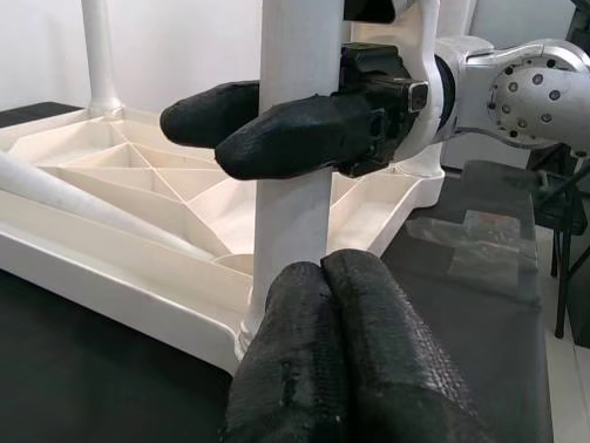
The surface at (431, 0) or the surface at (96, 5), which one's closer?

surface at (431, 0)

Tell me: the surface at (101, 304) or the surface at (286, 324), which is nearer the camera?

surface at (286, 324)

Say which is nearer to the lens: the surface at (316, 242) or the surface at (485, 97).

surface at (316, 242)

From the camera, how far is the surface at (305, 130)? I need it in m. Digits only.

0.161

